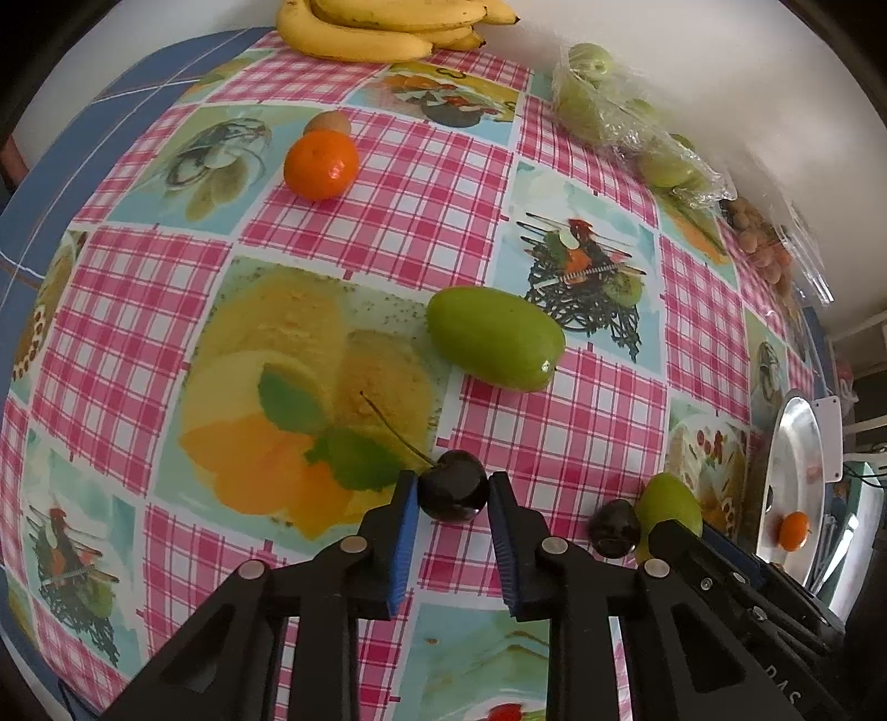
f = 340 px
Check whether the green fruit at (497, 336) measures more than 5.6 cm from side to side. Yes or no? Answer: no
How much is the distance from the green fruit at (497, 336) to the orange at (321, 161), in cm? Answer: around 11.1 cm
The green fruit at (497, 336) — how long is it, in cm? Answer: around 5.2 cm
